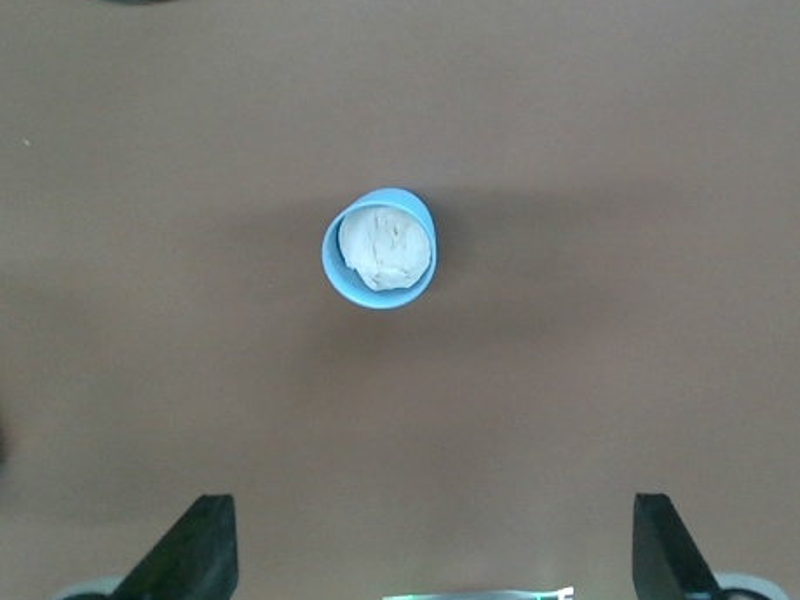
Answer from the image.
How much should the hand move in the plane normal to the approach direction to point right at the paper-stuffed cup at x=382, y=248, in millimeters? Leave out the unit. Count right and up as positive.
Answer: [-64, 35]
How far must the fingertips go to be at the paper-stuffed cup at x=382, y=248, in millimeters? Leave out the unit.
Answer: 360
